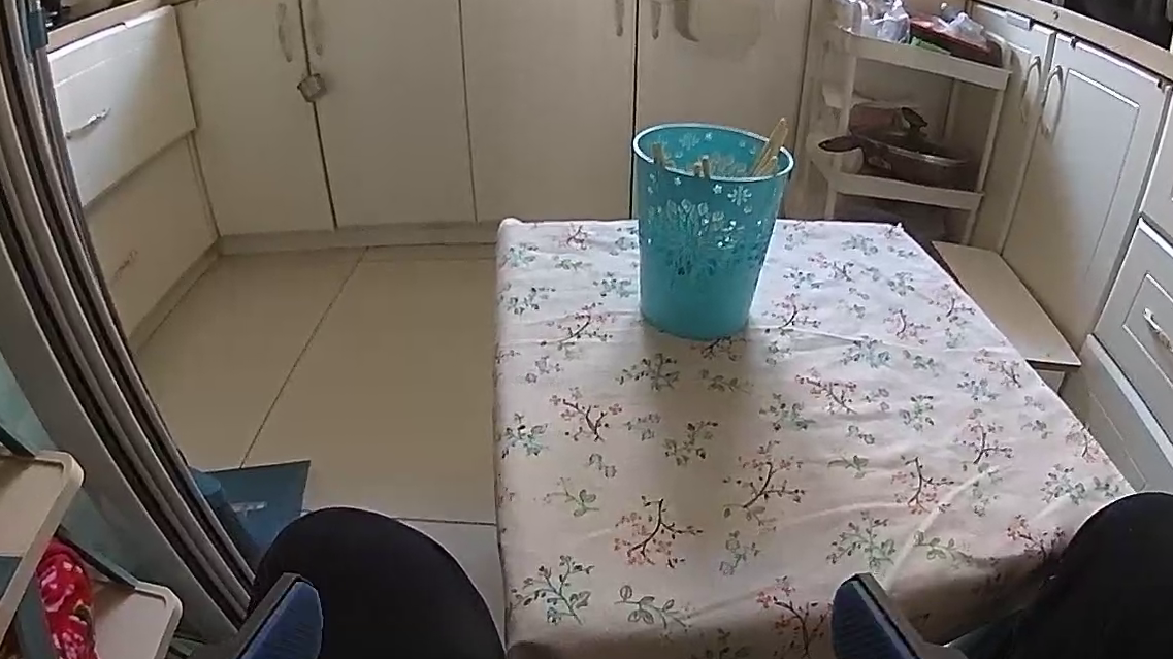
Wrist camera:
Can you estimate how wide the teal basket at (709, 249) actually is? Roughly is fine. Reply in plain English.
Around 11 cm across.
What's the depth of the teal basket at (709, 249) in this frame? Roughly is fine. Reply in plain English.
48 cm or so.
